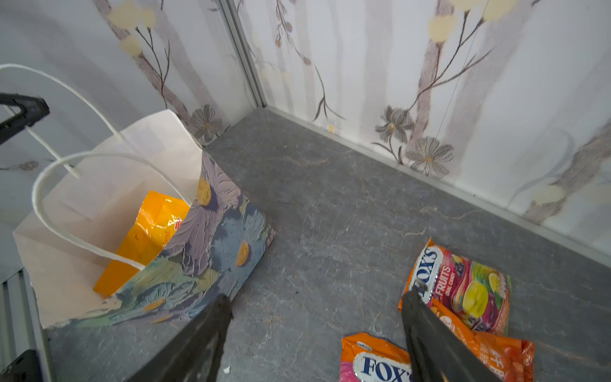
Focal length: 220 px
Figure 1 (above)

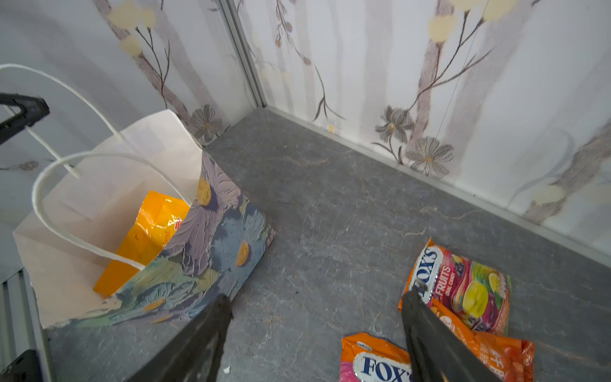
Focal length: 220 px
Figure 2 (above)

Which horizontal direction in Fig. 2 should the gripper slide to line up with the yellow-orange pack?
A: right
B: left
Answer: B
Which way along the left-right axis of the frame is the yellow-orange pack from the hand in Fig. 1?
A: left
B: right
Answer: A
